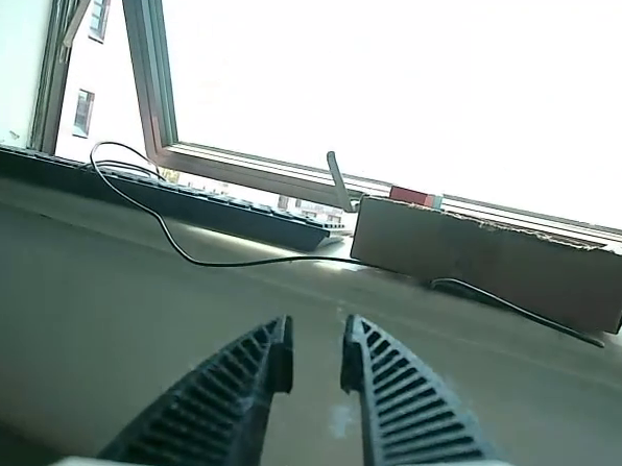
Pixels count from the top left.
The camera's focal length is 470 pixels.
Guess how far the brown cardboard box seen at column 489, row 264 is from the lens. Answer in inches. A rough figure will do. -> 12 inches
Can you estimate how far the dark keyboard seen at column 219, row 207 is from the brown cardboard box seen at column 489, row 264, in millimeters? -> 208 millimeters
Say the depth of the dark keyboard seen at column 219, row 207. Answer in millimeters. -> 379 millimeters
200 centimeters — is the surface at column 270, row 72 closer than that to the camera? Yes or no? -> yes
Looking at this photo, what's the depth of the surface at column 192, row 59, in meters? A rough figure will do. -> 0.76 meters
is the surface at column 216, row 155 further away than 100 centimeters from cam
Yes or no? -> no
